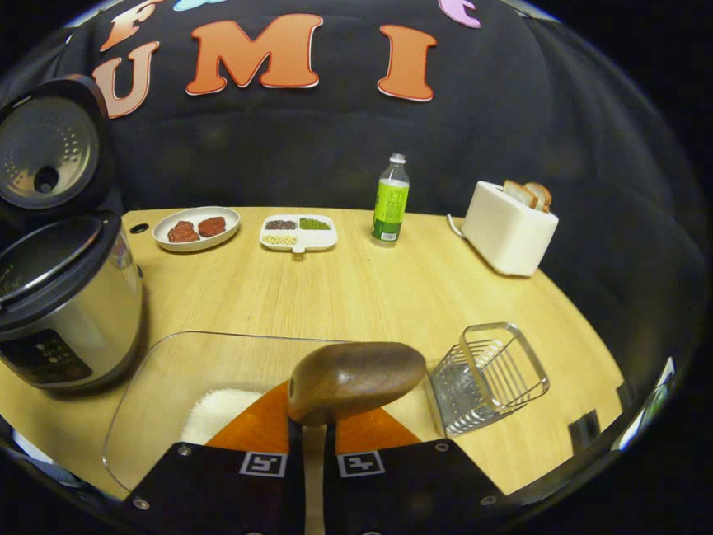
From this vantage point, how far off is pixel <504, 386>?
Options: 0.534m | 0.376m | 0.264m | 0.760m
0.264m
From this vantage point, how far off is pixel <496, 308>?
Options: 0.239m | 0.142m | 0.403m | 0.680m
0.403m
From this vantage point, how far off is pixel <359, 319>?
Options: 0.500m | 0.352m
0.352m
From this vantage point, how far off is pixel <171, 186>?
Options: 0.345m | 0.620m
0.620m
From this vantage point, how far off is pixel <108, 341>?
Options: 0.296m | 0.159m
0.159m
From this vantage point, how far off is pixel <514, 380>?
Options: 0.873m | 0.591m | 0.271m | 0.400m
0.271m
